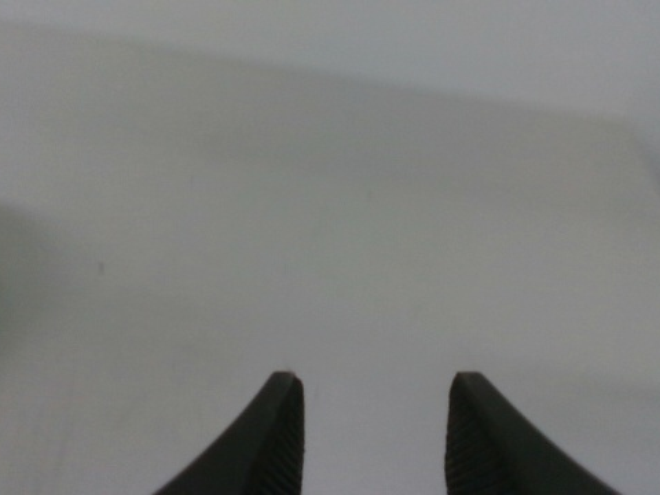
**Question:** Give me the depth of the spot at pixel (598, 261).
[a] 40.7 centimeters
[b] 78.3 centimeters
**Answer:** a

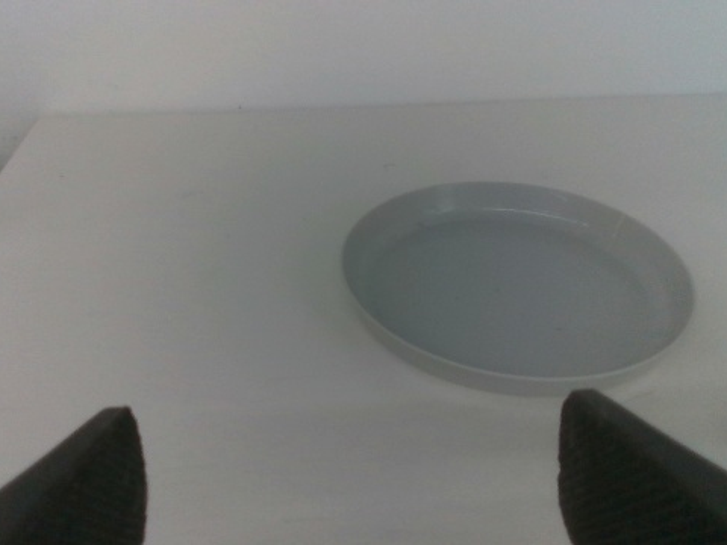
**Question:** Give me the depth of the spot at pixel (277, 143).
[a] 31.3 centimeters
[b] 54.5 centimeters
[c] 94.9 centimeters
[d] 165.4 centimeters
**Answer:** b

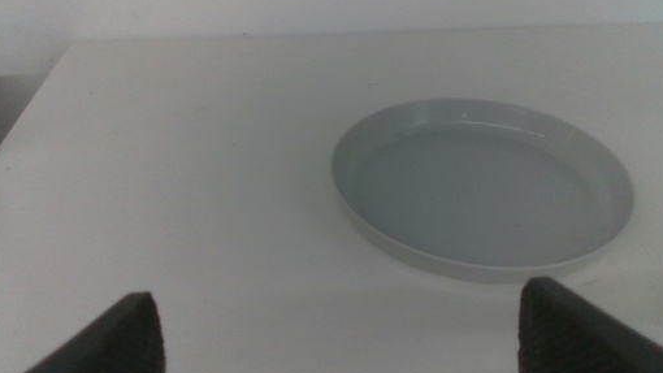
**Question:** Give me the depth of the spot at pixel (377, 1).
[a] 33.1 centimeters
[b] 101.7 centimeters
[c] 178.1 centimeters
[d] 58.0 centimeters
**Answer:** d

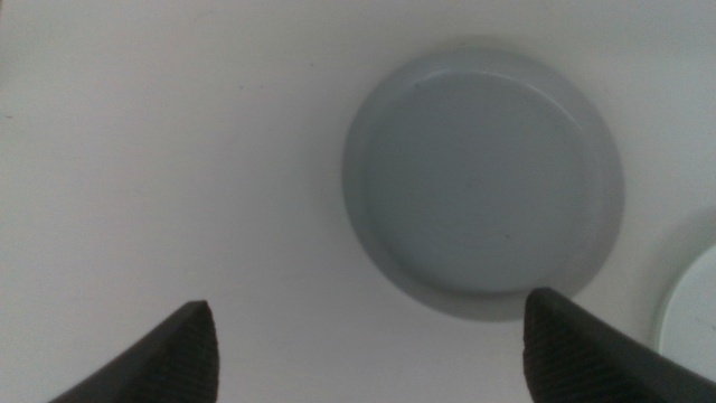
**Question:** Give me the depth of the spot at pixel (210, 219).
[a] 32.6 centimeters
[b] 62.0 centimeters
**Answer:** a

